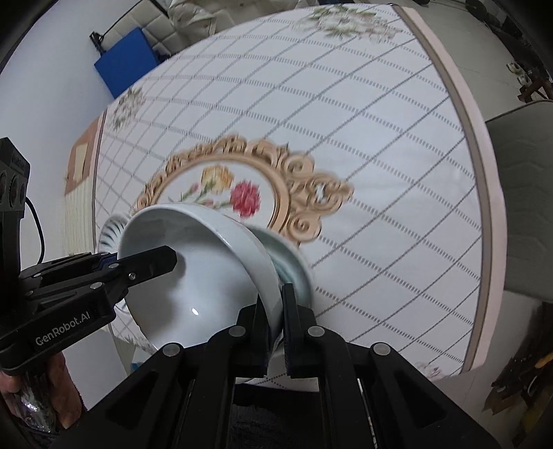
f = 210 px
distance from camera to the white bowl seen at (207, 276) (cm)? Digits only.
13.2

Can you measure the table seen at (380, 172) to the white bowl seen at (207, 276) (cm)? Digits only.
20.4

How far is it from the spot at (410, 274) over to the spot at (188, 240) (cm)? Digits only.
22.6

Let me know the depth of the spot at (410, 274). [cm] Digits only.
20.4

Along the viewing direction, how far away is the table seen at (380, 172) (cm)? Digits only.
21.1

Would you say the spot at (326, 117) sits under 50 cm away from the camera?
Yes.

